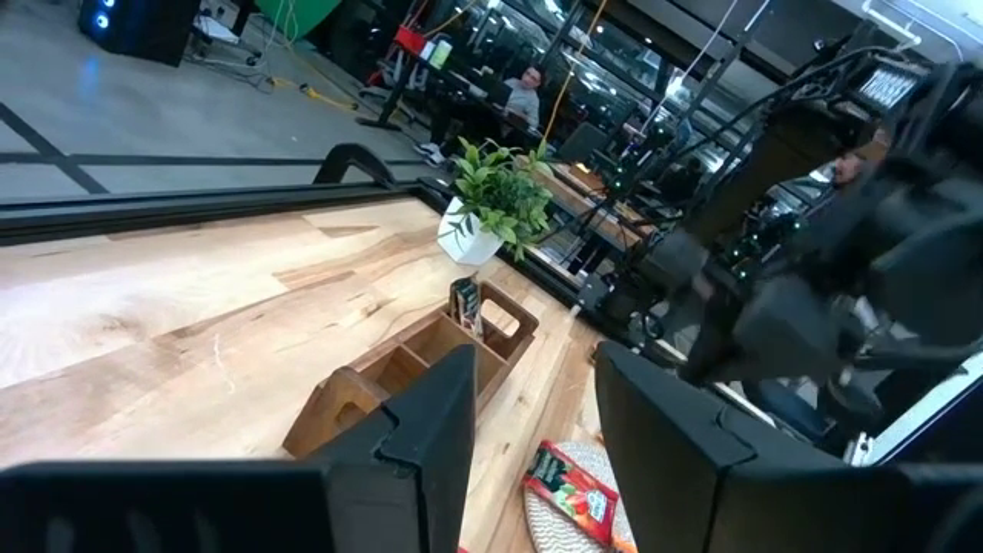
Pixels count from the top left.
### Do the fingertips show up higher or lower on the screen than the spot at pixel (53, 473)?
higher

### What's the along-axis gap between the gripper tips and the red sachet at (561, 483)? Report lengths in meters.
~0.201 m

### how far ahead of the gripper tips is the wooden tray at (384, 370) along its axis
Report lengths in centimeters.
~20.3 cm

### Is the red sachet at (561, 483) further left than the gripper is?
no

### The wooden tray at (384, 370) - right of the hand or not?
no

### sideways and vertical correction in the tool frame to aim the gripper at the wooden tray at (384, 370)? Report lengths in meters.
0.086 m left, 0.117 m down

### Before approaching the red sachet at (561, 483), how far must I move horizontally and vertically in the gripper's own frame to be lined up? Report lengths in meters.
0.039 m right, 0.211 m down

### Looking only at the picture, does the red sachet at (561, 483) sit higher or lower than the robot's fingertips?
lower

